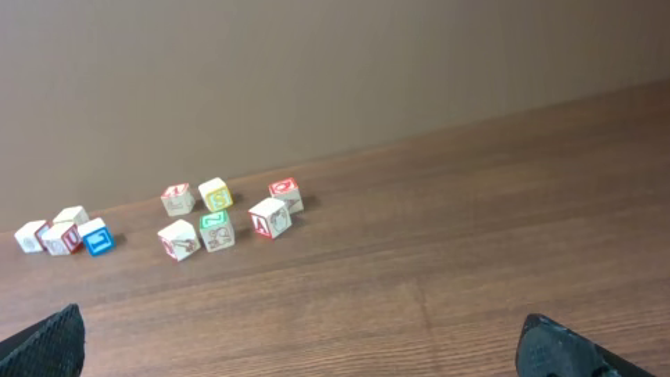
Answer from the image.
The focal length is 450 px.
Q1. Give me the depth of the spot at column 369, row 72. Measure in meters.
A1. 0.583 meters

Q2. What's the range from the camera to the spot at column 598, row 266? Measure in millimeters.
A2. 354 millimeters

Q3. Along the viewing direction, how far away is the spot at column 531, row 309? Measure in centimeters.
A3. 33.2 centimeters

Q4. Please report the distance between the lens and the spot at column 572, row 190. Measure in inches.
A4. 17.6 inches

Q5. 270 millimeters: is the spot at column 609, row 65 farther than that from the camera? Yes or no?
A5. yes

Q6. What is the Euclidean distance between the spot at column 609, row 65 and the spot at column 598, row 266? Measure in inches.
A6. 14.8 inches

